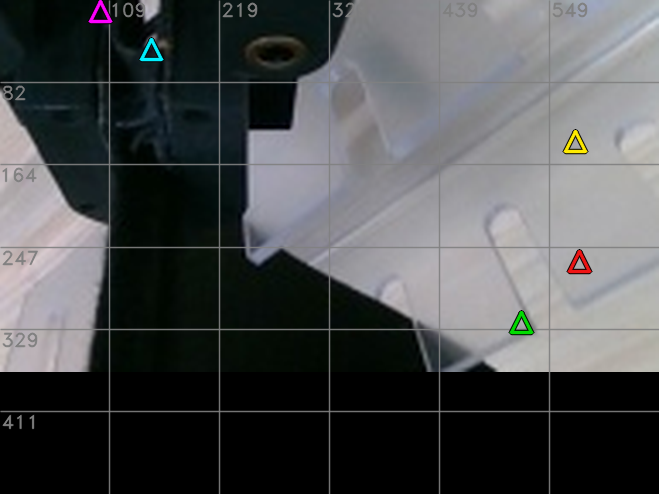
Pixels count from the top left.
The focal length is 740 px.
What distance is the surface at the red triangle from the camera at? 17.9 centimeters
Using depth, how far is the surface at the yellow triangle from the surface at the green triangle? 5.1 centimeters
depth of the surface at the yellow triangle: 20.0 centimeters
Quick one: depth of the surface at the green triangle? 18.0 centimeters
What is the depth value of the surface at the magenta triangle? 7.8 centimeters
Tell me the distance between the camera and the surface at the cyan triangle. 8.5 centimeters
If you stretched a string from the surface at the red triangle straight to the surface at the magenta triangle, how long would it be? 13.4 centimeters
